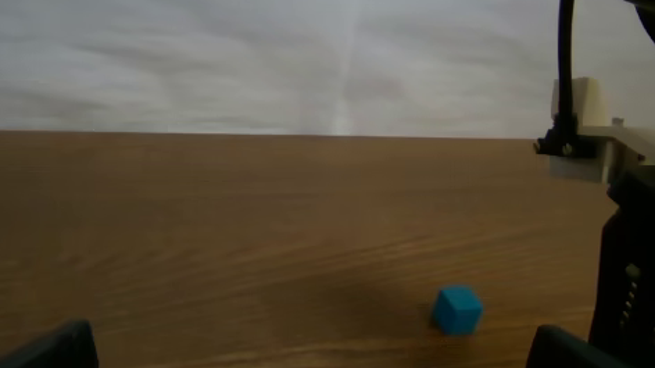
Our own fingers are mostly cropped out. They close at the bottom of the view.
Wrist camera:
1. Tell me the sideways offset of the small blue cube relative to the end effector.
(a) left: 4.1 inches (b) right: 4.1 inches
b
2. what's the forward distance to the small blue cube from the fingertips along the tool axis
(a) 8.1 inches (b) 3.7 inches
a
